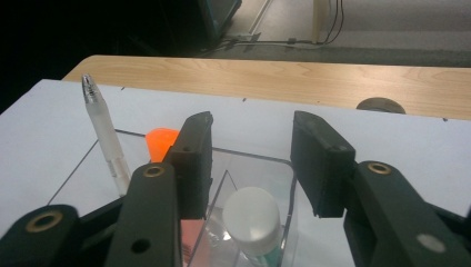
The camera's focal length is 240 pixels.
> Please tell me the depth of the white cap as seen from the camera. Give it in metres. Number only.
0.107
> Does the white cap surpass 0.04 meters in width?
No.
